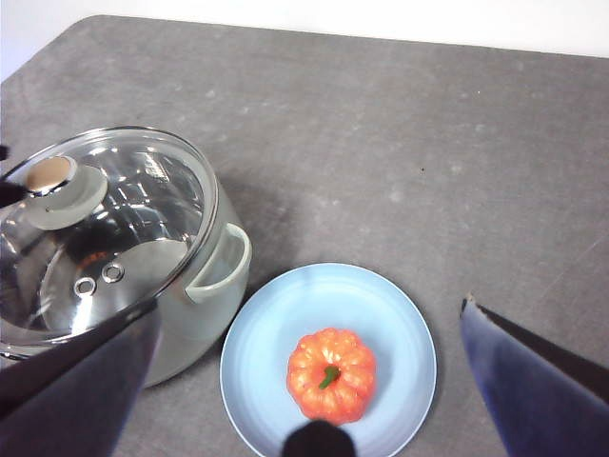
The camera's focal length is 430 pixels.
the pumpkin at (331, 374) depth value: 13.8 inches
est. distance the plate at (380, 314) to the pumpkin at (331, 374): 4.1 inches
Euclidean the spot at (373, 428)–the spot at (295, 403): 2.9 inches
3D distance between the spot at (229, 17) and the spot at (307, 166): 16.9 inches
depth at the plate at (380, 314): 17.2 inches
